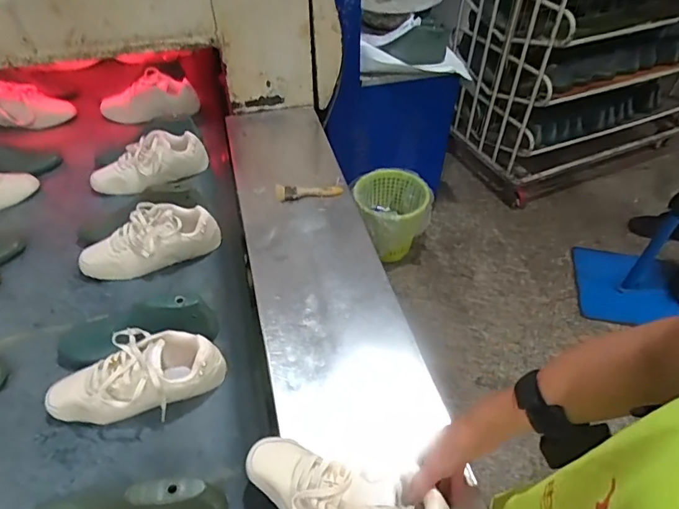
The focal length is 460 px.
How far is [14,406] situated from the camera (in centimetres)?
70.3

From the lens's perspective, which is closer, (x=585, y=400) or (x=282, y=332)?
(x=585, y=400)

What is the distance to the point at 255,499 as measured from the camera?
625mm

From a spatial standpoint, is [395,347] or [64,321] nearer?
[395,347]

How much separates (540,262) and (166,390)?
1514 millimetres

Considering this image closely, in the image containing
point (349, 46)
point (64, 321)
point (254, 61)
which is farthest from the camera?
point (349, 46)

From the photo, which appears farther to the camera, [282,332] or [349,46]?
[349,46]

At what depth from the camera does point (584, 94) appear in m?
1.642

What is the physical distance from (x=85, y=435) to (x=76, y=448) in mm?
20

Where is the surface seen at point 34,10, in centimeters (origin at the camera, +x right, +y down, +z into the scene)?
(-63.1, -50.5, 95.0)

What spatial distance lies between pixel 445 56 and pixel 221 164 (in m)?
0.828

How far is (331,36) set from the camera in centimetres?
113.4

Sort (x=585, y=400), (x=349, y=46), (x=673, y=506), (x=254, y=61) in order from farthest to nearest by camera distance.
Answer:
(x=349, y=46) → (x=254, y=61) → (x=585, y=400) → (x=673, y=506)

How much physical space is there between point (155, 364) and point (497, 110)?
164.3cm

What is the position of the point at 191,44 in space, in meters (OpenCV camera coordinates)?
(-0.343, -0.487, 1.063)

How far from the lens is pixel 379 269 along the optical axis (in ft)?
2.710

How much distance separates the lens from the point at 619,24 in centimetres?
146.0

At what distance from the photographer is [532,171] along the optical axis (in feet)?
6.069

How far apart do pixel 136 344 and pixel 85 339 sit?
15.4cm

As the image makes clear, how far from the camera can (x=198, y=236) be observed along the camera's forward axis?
2.824 feet

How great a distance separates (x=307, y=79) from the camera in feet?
3.893

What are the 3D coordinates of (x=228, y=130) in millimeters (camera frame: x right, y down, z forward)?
(-288, -322, 1194)

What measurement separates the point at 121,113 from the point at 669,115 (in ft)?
6.802
